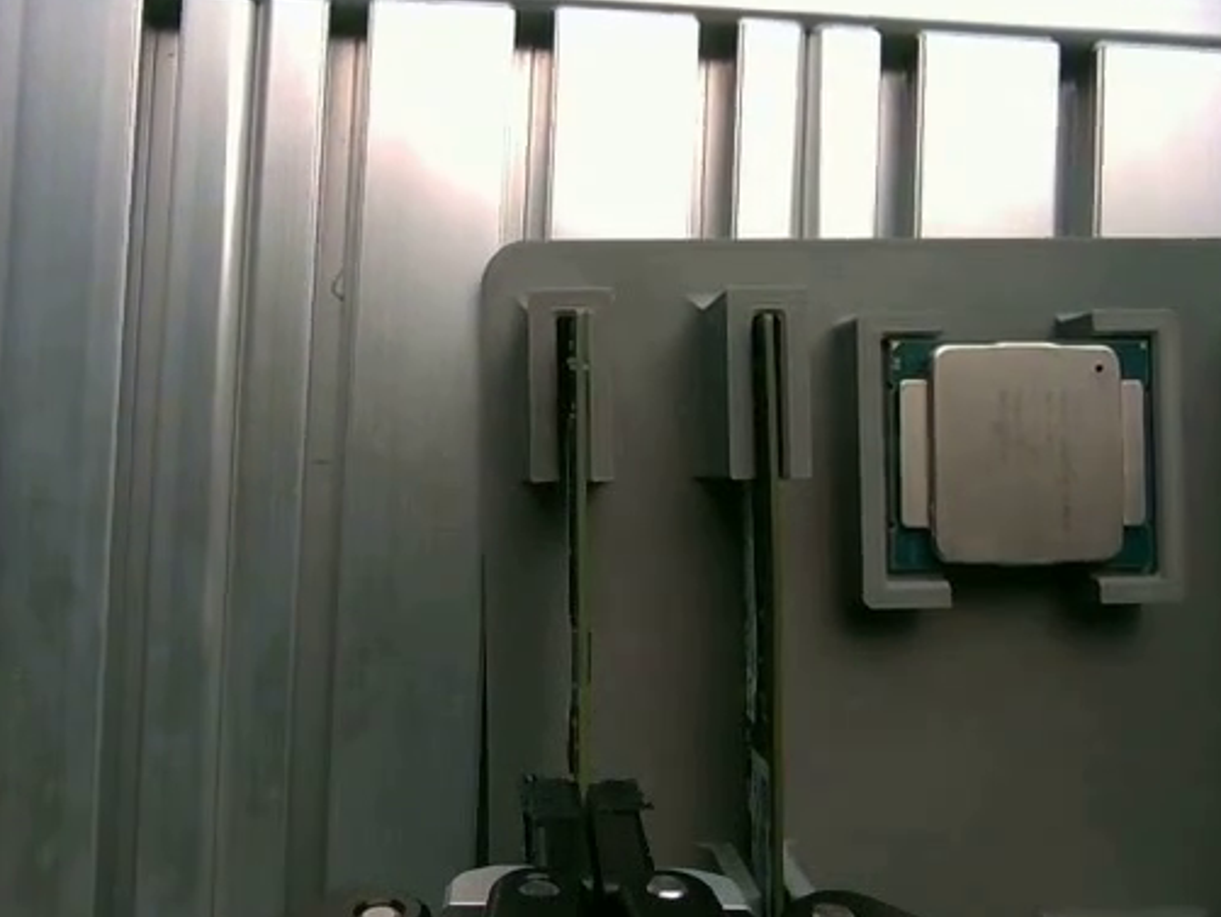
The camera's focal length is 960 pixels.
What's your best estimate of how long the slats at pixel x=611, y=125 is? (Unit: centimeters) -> I'd guess 4.9 cm.
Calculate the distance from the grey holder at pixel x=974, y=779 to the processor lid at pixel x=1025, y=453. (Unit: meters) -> Around 0.068 m, point to point.
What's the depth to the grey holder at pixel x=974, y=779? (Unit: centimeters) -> Estimated at 19.4 cm.
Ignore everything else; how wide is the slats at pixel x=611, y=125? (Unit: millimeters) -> The slats at pixel x=611, y=125: about 31 mm.
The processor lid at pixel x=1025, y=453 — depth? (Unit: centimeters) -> The camera is 18.1 cm from the processor lid at pixel x=1025, y=453.
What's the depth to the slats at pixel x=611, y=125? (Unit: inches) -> The slats at pixel x=611, y=125 sits about 8.1 in away.
